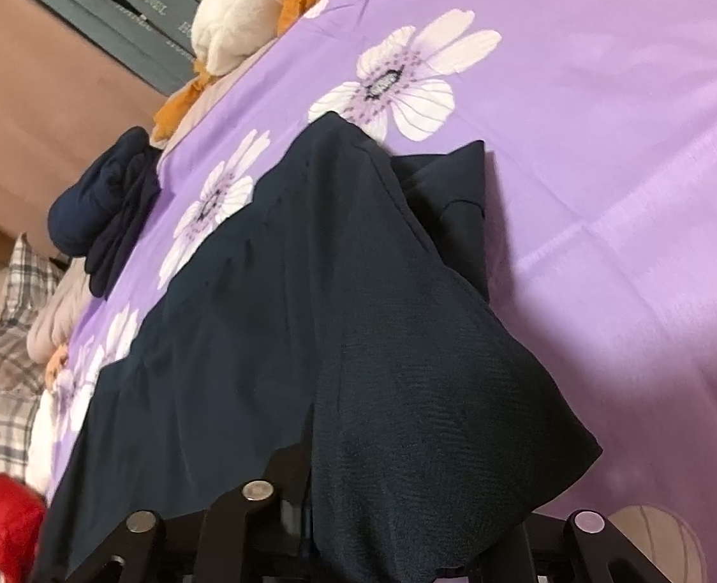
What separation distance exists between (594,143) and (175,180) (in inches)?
28.08

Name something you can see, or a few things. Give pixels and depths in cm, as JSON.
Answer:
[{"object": "purple flowered bed cover", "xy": [657, 185], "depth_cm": 12.7}, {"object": "large dark navy garment", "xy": [276, 325], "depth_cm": 23.7}]

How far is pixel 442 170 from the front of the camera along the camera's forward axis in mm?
199

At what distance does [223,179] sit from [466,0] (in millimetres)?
398

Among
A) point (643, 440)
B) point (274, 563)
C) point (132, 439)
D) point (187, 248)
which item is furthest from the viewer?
point (187, 248)

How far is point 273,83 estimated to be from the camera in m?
0.597

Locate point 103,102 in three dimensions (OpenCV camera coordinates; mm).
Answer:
(-957, -727, 1136)

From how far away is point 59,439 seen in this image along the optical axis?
0.629 meters

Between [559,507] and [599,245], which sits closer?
[559,507]

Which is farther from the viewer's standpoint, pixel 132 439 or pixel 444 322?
pixel 132 439

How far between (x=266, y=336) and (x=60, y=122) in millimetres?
1585

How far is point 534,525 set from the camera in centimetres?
6.9

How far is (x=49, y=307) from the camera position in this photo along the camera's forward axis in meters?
0.944

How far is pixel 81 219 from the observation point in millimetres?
679

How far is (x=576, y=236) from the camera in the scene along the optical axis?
14.5cm

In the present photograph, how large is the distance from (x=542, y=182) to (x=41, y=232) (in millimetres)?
2007

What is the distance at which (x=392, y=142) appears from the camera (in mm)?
277

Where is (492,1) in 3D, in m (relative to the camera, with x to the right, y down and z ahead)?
(0.130, -0.294, 0.301)
